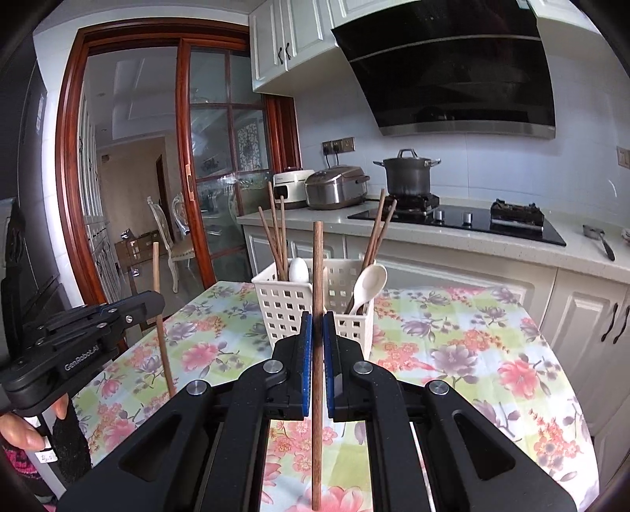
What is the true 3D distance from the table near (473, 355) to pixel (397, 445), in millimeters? About 363 mm, straight-line.
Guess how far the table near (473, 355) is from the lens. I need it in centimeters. I'd estimate 30.6 cm.
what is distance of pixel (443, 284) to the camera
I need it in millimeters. 681 mm, roughly.
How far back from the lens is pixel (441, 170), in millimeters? 1064 mm from the camera.
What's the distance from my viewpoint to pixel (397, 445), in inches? That's 1.7 in.
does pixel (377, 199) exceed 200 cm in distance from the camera no
